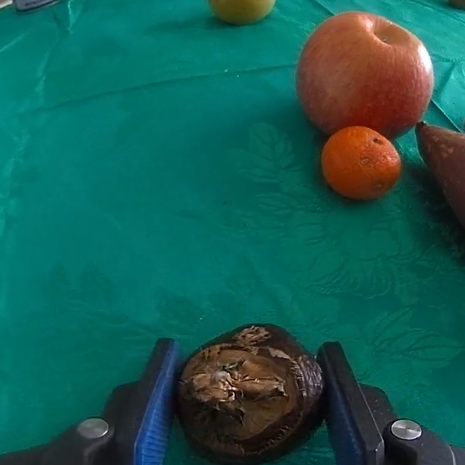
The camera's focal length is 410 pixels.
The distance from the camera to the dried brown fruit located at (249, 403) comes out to 9.2 centimetres.
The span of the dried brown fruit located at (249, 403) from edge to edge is 3.8 centimetres.
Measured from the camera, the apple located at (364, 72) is 15.6 centimetres away.
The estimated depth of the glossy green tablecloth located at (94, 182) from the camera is 17.7 centimetres.
